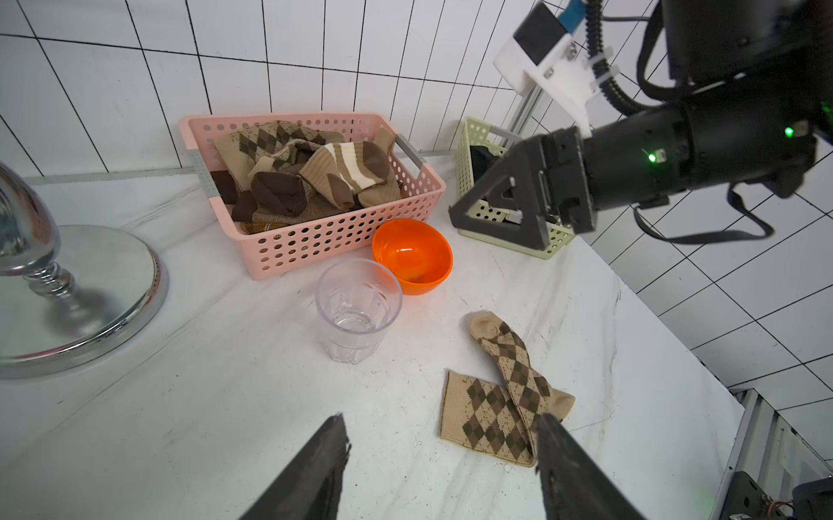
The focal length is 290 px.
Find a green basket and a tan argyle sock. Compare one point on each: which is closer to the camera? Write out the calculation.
Green basket: at (478, 131), depth ≈ 66.7 cm
Tan argyle sock: at (490, 414), depth ≈ 34.6 cm
Depths: 34.6 < 66.7
Closer to the camera: tan argyle sock
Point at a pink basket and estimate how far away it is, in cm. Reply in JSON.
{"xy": [276, 251], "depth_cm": 33.3}
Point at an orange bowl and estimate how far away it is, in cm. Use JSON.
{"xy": [412, 250], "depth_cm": 43.4}
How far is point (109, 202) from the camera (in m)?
0.342
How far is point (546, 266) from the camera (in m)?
0.551
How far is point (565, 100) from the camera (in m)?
0.219
